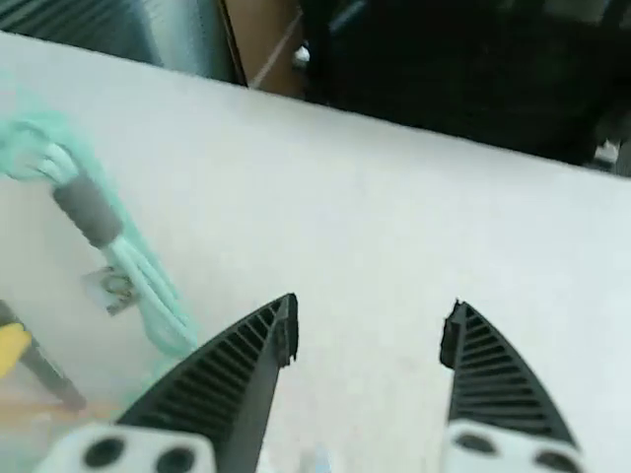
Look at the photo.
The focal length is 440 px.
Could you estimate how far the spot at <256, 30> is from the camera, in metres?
around 1.188 m

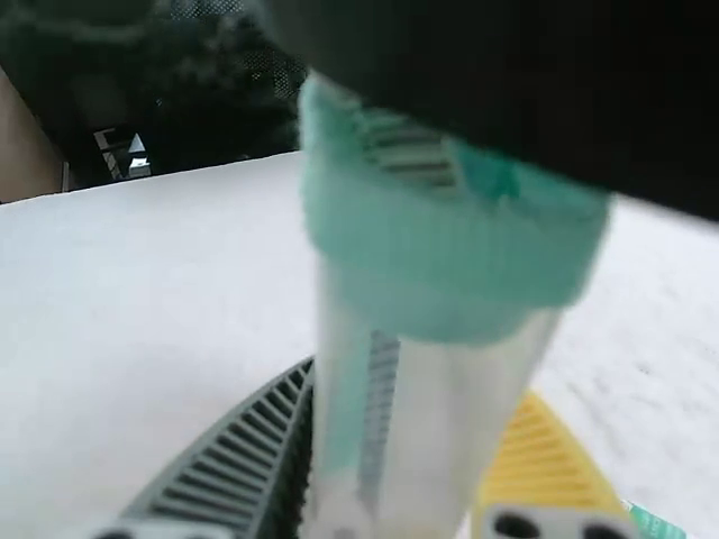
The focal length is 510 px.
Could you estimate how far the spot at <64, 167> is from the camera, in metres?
around 1.329 m

